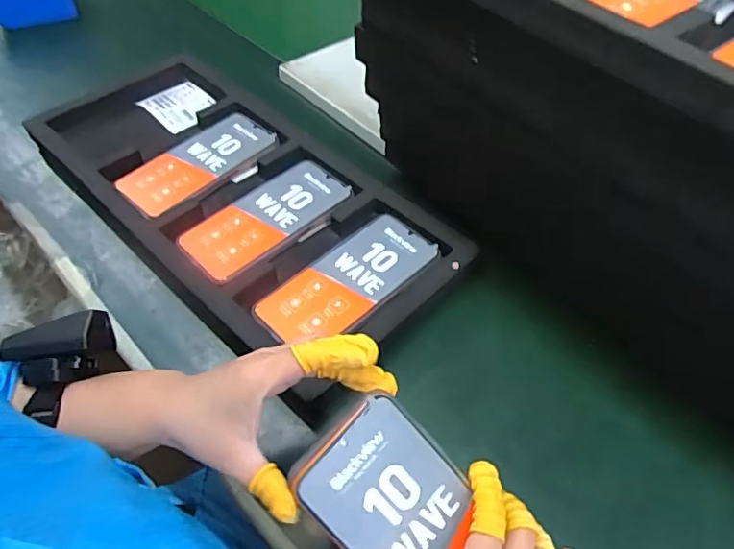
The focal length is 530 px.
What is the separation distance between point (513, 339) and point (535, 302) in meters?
0.039

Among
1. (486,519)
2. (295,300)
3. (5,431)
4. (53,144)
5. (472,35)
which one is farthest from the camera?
(53,144)

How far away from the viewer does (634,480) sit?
15.80 inches

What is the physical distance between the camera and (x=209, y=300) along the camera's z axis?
0.459 meters

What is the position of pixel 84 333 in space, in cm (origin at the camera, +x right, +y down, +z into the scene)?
(-18.9, 3.9, 35.7)

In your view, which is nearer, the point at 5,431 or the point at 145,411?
the point at 5,431

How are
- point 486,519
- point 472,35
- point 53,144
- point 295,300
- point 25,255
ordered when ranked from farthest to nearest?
1. point 25,255
2. point 53,144
3. point 295,300
4. point 472,35
5. point 486,519

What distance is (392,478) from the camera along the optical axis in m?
0.307

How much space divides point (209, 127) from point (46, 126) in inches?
7.05

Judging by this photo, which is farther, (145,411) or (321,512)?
(145,411)

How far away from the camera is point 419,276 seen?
1.605ft

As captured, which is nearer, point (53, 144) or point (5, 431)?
point (5, 431)

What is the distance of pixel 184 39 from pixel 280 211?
0.381 metres

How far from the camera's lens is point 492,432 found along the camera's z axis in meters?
0.412

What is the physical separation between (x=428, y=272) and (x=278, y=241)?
0.148 m

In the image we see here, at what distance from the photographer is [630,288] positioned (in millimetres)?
396

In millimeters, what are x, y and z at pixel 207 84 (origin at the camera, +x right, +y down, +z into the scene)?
(-201, -238, 671)

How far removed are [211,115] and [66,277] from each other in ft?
0.807

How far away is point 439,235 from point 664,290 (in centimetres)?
20.3

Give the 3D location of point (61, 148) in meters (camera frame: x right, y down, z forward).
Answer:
(-0.326, -0.135, 0.572)

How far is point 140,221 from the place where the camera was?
20.38 inches

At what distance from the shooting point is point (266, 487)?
29.5cm

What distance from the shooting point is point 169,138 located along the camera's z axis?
24.51 inches
